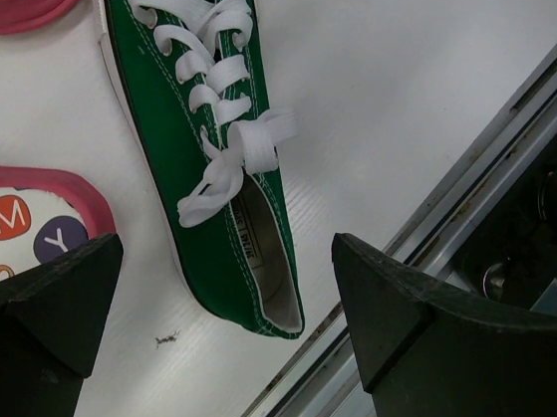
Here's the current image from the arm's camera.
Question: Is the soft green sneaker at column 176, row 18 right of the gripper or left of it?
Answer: left

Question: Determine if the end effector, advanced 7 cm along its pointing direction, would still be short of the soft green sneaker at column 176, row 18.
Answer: yes

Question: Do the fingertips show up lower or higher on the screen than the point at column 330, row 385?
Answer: higher

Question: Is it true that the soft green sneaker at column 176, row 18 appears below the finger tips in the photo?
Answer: no

